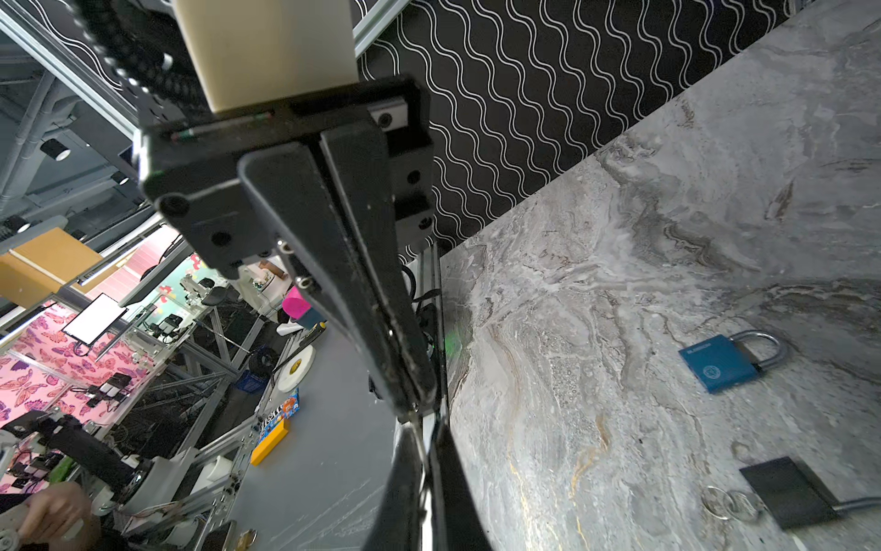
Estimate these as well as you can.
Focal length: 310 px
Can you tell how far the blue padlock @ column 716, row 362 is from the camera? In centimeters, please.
24.8 centimeters

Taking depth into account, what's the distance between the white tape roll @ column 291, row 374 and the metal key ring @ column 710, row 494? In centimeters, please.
76.0 centimeters

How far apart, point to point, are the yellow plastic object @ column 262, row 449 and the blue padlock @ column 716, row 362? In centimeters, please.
71.2 centimeters

